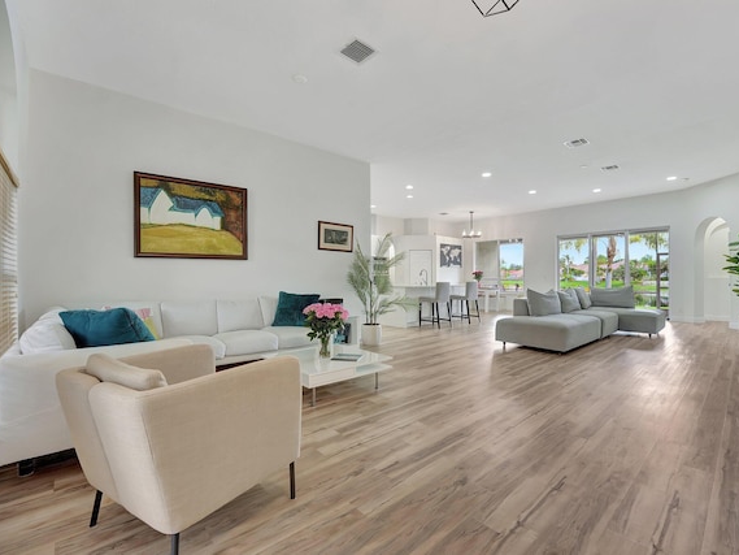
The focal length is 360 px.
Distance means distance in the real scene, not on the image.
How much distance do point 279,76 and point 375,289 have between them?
11.1 feet

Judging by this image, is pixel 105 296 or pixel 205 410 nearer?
pixel 205 410

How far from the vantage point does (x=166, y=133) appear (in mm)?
4029

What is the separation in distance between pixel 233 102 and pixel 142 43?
1.02 m

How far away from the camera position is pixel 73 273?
11.6ft

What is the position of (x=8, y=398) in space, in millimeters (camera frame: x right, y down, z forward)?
(-1891, 634, 1979)

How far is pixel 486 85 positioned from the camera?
135 inches

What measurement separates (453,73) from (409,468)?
10.5ft

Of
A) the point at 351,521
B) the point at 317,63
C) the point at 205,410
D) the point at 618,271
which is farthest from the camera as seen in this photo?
the point at 618,271

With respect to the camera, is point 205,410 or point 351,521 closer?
point 205,410

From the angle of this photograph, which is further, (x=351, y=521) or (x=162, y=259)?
(x=162, y=259)

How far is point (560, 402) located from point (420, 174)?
457 centimetres

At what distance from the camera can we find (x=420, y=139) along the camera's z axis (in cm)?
488

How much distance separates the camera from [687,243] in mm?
7626

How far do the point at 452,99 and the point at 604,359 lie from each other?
3718mm

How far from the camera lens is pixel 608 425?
261 centimetres

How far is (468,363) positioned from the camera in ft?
14.8

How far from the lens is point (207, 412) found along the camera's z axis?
4.53 feet

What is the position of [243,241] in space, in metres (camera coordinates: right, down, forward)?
(-1.55, -0.45, 4.56)

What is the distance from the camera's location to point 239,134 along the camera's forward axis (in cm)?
453

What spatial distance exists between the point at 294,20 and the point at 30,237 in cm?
296

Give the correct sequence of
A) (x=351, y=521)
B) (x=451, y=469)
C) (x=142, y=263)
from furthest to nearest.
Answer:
(x=142, y=263)
(x=451, y=469)
(x=351, y=521)

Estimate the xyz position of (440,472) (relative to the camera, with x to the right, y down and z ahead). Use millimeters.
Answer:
(403, 1093, 2030)
